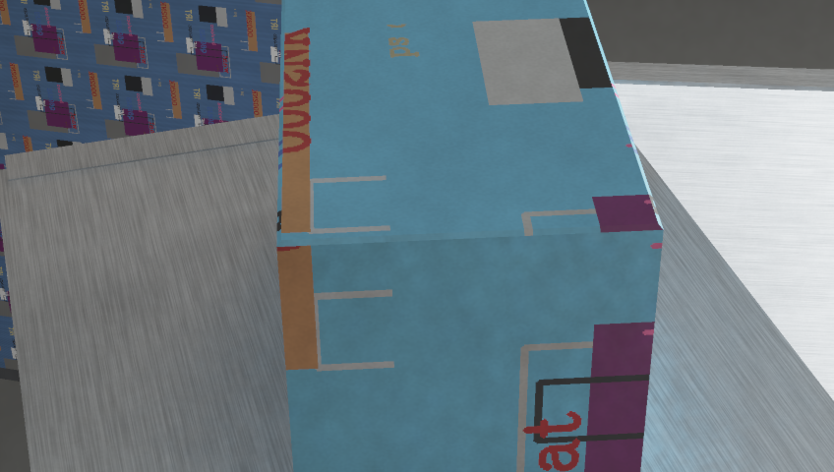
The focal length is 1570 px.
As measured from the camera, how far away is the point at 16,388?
4.335ft

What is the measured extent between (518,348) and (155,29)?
2.217ft

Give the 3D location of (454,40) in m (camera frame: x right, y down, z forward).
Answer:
(0.008, -0.040, 0.322)

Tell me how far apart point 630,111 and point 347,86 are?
22.3 cm

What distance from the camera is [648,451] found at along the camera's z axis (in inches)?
14.30

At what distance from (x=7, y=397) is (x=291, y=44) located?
1.05 metres

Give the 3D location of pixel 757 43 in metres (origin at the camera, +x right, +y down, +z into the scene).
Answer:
(0.394, -0.222, 1.815)

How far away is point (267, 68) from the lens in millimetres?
915

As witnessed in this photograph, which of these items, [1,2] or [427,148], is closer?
[427,148]

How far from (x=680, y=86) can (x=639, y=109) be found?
0.61 inches

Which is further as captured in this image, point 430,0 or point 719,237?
point 719,237

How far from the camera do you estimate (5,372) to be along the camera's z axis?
3.644 ft

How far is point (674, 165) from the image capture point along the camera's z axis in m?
0.52

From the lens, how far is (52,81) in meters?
0.96

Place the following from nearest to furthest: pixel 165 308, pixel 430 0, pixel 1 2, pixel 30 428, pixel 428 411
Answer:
pixel 428 411, pixel 430 0, pixel 30 428, pixel 165 308, pixel 1 2

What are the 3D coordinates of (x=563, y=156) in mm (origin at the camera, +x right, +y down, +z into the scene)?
(26, -14, 285)

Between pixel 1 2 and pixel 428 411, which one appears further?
pixel 1 2

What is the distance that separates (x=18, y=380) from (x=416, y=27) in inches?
33.33

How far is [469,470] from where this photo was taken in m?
0.29

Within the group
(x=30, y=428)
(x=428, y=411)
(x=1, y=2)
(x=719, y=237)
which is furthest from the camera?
(x=1, y=2)

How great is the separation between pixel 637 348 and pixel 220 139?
0.747ft

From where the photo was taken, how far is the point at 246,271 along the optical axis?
1.389 ft

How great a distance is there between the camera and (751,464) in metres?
0.36
